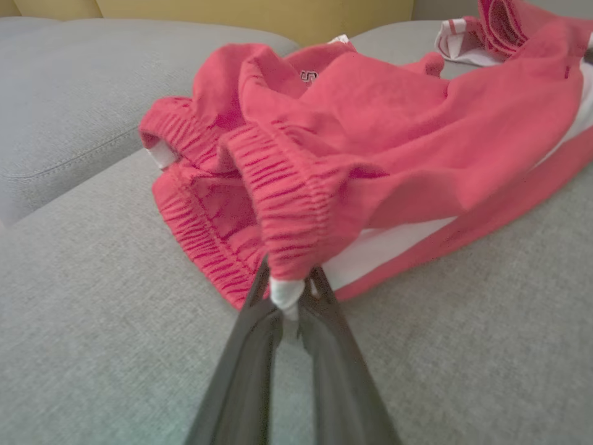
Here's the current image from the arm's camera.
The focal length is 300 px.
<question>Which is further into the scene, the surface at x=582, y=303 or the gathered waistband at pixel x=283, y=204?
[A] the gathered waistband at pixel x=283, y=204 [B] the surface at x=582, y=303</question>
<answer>[B] the surface at x=582, y=303</answer>
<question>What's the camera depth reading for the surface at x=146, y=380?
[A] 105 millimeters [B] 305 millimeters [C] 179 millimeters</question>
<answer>[A] 105 millimeters</answer>
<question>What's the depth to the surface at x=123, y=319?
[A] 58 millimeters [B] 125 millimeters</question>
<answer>[B] 125 millimeters</answer>
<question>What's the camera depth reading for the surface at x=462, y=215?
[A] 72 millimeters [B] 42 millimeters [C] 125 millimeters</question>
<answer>[C] 125 millimeters</answer>
